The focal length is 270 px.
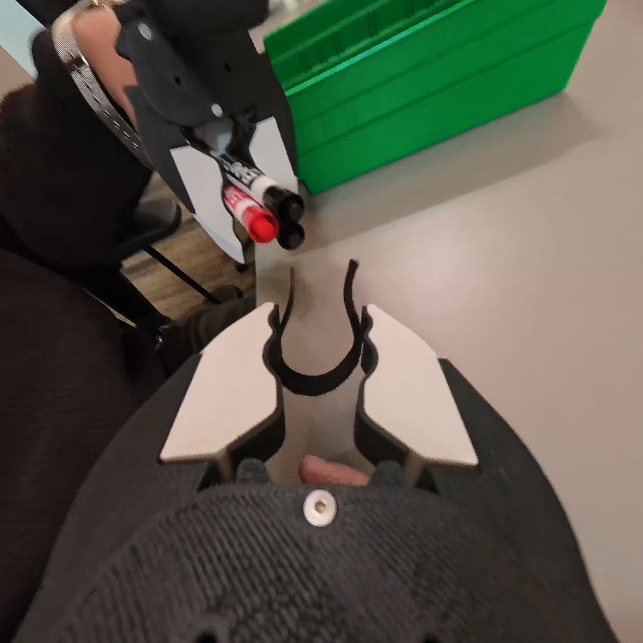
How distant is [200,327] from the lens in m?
0.367

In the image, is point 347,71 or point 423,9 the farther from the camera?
point 423,9

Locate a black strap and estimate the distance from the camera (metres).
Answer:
(314,385), 0.140 metres

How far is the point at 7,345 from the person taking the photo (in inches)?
8.45

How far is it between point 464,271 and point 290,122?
17.0cm

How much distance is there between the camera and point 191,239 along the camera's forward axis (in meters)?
1.731

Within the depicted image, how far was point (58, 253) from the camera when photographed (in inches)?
11.46

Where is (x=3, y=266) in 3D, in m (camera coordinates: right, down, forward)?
(-0.295, -0.051, 0.250)

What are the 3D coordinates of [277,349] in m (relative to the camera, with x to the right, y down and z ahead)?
(-0.017, 0.011, 0.106)

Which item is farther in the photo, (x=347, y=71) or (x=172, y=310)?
(x=172, y=310)

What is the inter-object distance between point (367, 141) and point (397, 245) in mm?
121

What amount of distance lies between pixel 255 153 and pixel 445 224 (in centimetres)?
16.5

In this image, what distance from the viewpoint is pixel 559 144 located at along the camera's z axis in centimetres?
23.5

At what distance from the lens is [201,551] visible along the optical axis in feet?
0.146

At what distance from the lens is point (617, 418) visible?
139mm

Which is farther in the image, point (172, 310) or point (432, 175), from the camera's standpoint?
point (172, 310)

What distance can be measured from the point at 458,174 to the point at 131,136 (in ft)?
0.951

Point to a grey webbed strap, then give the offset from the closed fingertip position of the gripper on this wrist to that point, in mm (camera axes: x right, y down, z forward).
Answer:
(92, 87), offset (-167, -164, 51)

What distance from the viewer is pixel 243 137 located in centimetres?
21.2

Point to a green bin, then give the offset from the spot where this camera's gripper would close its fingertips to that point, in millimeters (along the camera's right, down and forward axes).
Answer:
(435, 94), offset (104, -199, 99)
